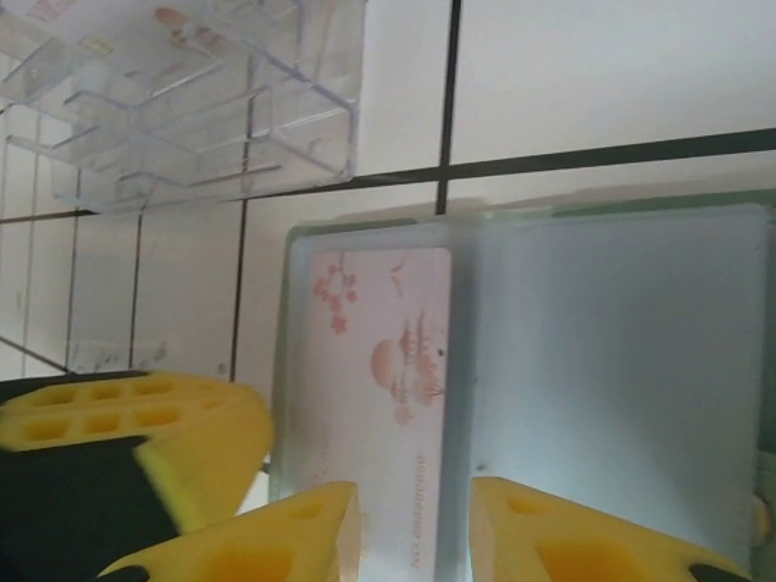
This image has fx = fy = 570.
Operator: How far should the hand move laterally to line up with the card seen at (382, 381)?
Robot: 0.008 metres left.
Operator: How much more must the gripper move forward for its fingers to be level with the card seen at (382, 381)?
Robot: 0.062 metres.
